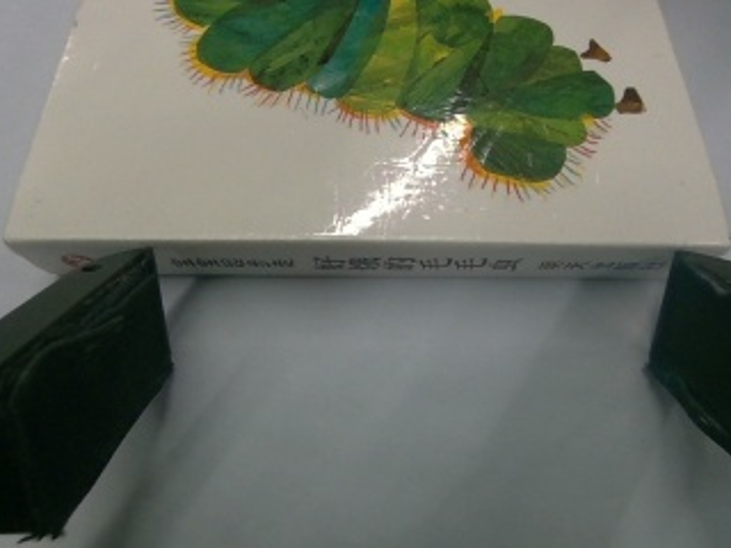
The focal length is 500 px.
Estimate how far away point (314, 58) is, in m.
0.09
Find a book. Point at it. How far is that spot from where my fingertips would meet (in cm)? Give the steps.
Where the fingertips would meet: pixel (421, 307), depth ≈ 11.4 cm
Book: pixel (352, 181), depth ≈ 8.3 cm
Forward = object depth - fingertip depth = 8.3 - 11.4 = -3.1 cm
Right of the fingertips ≈ -1.4 cm
Down from the fingertips ≈ -2.3 cm
Straight-line distance = √(forward² + right² + down²) = √((-3.1)² + (-1.4)² + (-2.3)²) = 4.1 cm
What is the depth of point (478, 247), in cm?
8.1
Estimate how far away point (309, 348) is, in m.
0.10
